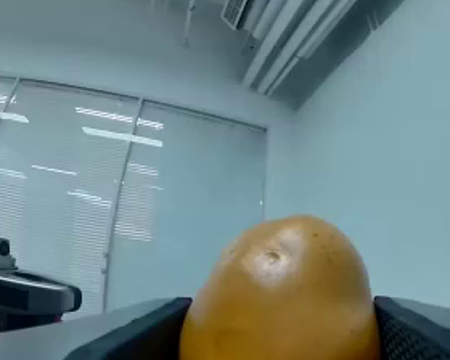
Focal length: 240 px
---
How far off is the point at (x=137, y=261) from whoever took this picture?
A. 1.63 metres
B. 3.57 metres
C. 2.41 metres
A.
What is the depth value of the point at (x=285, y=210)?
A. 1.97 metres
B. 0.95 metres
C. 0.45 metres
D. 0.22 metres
A.
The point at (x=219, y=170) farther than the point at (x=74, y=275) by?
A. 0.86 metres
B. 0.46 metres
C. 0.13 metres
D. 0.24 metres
B.
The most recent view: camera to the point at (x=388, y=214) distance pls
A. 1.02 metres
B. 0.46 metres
A.
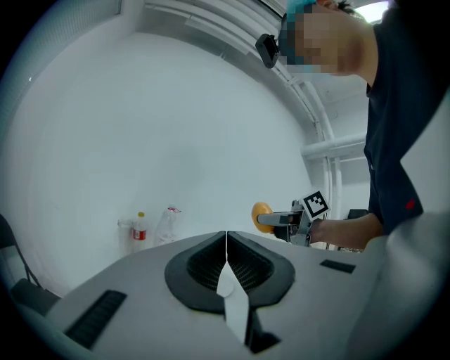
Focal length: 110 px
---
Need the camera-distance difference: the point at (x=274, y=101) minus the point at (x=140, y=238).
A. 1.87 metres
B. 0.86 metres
B.
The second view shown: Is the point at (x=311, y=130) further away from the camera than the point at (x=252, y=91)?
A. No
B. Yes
B.
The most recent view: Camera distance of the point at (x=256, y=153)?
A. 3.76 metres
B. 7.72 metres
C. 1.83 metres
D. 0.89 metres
D.
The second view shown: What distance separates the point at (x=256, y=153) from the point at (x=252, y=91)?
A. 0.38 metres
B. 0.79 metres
B.
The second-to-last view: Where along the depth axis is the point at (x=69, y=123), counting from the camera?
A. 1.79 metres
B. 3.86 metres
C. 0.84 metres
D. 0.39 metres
A.
